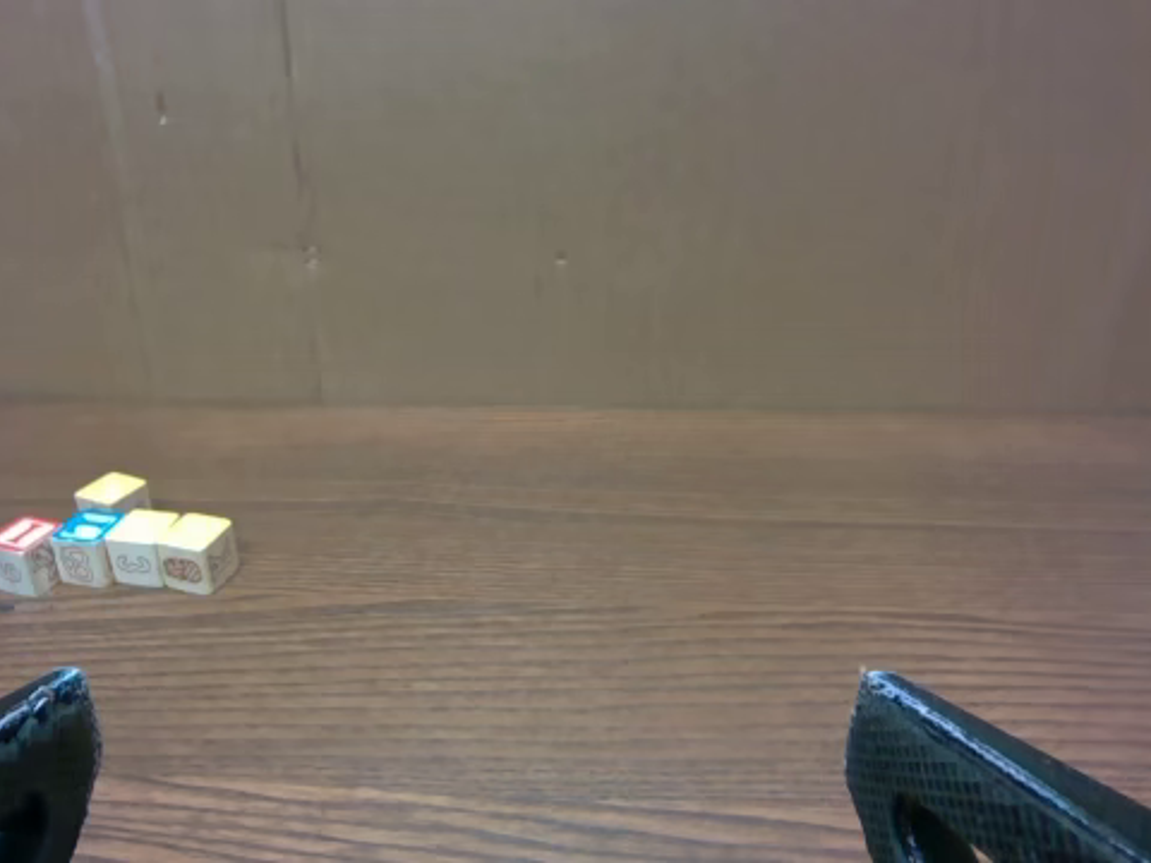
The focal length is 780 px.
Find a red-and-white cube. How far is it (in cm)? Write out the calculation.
Pixel: (20, 554)
Edge pixels: (21, 518), (21, 593)
Size in pixels = 593 − 518 = 75 px
Actual size ≈ 4.0 cm
Distance from the camera = focal length × actual size ÷ size in pixels = 780 × 4.0 ÷ 75 = 41.6 cm
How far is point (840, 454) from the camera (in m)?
0.545
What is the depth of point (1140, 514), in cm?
46.5
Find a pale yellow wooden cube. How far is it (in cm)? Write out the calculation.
Pixel: (200, 554)
Edge pixels: (193, 513), (204, 594)
Size in pixels = √((204 − 193)² + (594 − 513)²) = 82 px
Actual size ≈ 4.5 cm
Distance from the camera = focal length × actual size ÷ size in pixels = 780 × 4.5 ÷ 82 = 42.8 cm
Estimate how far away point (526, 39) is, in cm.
52.2
